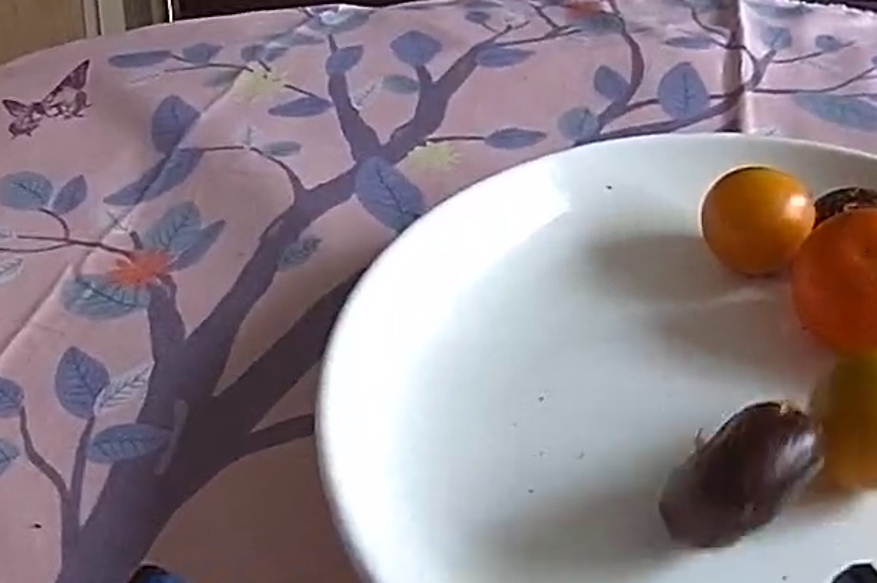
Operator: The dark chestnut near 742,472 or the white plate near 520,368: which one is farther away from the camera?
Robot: I'd go with the white plate.
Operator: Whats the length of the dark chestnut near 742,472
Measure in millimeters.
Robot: It's 45 millimeters long.
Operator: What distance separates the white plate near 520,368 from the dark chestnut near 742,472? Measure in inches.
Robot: I get 3.3 inches.
